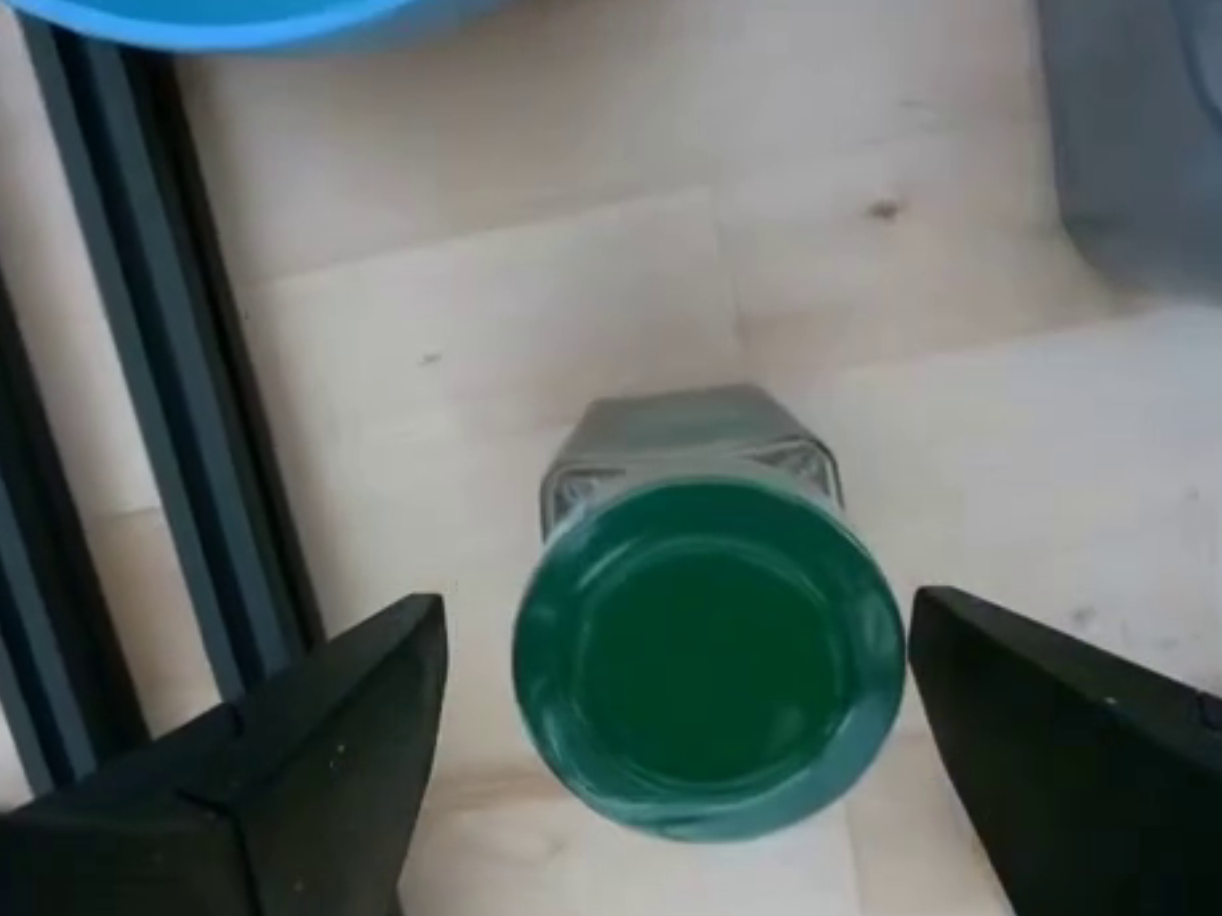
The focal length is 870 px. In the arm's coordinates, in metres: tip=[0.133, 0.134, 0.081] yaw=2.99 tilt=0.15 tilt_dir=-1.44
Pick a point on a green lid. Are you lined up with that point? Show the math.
Green lid: at (706, 656)
Where the gripper would land: (672, 617)
Gap right in the picture ≈ 0.003 m
Gap up in the picture ≈ 0.003 m
Picture right, in the arm's axes = (cos(yaw), sin(yaw)) = (cos(2.99), sin(2.99)) = (-0.989, 0.151)
Picture up, in the arm's axes = (-sin(yaw), cos(yaw)) = (-0.151, -0.989)
Move = gap right · picture right + gap up · picture up = 0.003 · (-0.989, 0.151) + 0.003 · (-0.151, -0.989) = (-0.003, -0.003) m
Target = tip + move = (0.133, 0.134) + (-0.003, -0.003) = (0.130, 0.131) m
Length of the move = √((-0.003)² + (-0.003)²) = 0.004 m
Lined up (within 0.02 m)? 0.004 < 0.02, so yes
